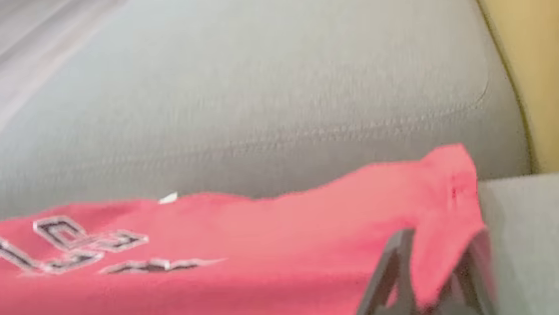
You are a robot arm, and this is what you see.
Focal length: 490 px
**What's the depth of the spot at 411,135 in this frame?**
42.9 centimeters

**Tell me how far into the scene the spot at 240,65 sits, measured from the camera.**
53.2 centimeters

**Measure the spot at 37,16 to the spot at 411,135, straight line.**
233.3 centimeters

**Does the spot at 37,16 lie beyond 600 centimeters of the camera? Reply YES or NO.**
NO

